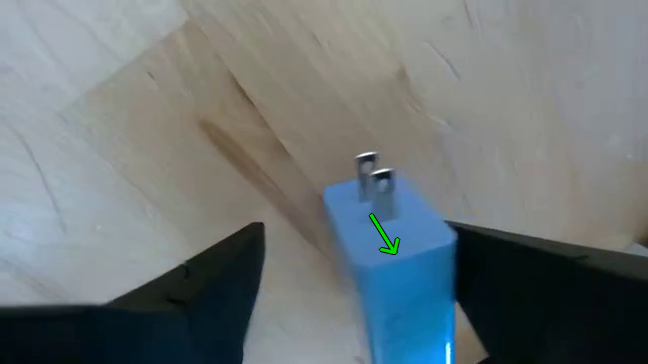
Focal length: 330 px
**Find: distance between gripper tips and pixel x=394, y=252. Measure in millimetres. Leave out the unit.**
31

